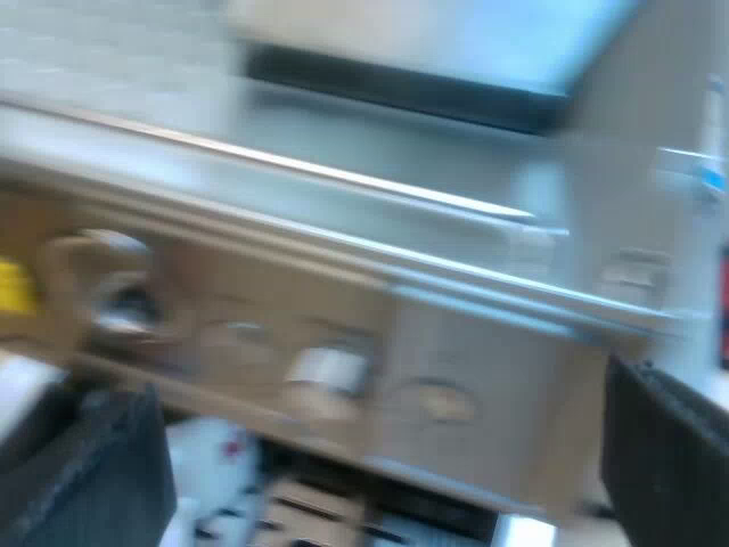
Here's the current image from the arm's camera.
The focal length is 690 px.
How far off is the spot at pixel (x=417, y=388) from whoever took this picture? About 19.7 cm.
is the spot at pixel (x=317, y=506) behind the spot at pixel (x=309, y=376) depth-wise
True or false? true
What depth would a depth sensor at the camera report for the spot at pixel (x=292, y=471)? Roughly 42.7 cm.
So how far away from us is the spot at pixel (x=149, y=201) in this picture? Around 18.9 cm.
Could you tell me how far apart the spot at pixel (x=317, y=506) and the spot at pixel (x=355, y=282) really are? Straight line: 26.7 cm.
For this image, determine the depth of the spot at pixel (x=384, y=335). Looks like 18.8 cm.
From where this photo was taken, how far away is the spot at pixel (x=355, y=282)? About 18.0 cm from the camera.
